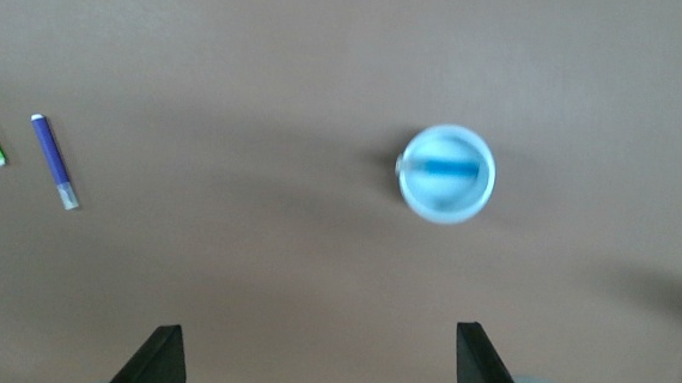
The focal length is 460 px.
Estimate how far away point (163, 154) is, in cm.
59.1
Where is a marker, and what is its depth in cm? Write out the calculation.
Location: (41, 125)
Endpoints: (36, 113), (72, 208)
Span in pixels = √((72 − 36)² + (208 − 113)²) = 102 px
Physical span ≈ 13.3 cm
Depth = focal length × physical span ÷ span in pixels = 460 × 13.3 ÷ 102 = 60.0 cm
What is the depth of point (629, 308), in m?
0.520
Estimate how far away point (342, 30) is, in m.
0.538
